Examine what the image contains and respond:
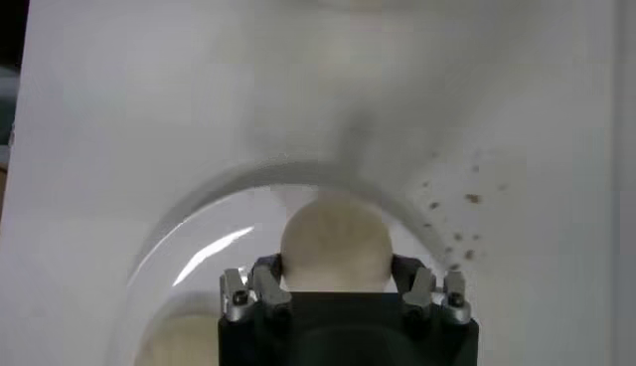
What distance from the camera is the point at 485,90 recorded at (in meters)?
0.33

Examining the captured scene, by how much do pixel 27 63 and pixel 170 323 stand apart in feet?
0.92

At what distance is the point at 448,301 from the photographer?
15.4 cm

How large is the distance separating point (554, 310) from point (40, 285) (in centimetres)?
50.0

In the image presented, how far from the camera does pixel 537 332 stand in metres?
0.33

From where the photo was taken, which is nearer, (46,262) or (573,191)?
(46,262)

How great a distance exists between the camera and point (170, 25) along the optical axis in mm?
317

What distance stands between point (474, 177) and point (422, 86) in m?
0.11

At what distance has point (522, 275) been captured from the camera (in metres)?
0.33

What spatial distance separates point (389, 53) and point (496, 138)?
140 mm

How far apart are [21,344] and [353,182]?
0.34m

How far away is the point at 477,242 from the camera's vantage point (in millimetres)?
326

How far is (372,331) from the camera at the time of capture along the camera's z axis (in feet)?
0.45

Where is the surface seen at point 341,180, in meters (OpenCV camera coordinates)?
(0.019, -0.004, 0.320)

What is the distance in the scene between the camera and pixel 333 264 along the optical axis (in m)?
0.21

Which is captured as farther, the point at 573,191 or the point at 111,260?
the point at 573,191

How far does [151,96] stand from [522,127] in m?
0.37

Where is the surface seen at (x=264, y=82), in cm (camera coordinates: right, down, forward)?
(-5.6, -10.1, 32.0)

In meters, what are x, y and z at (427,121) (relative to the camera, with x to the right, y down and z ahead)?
(0.107, -0.063, 0.328)

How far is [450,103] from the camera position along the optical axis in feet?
1.08

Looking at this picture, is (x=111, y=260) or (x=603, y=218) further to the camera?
(x=603, y=218)
